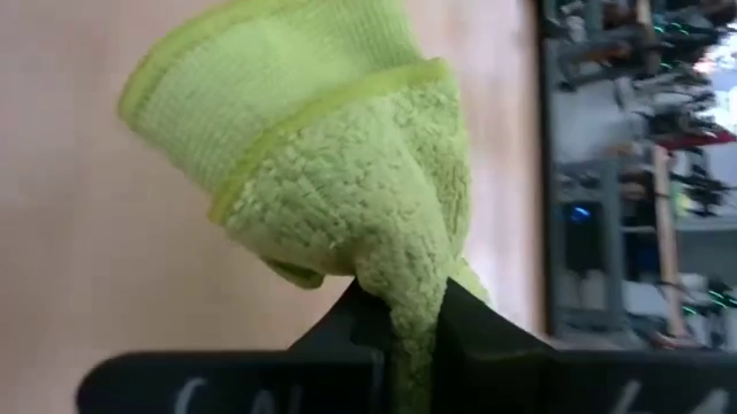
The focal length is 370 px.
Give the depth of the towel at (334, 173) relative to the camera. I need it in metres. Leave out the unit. 0.075
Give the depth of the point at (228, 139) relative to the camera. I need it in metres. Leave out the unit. 0.069
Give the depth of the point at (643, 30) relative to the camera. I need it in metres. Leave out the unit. 2.964
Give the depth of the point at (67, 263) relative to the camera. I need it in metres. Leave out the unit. 0.123
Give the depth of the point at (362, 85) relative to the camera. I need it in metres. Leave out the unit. 0.078
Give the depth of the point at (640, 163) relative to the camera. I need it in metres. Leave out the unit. 2.987
